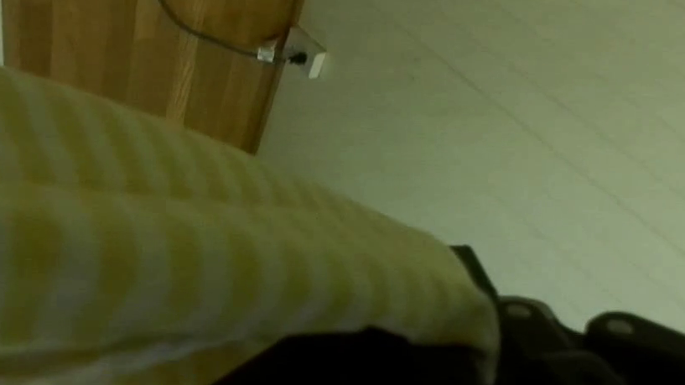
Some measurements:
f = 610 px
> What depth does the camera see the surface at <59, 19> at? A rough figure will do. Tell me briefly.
Roughly 1.2 m.
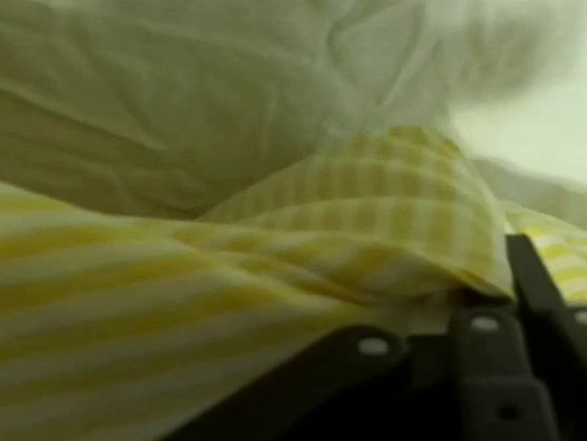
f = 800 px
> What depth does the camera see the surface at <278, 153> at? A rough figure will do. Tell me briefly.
Roughly 0.3 m.
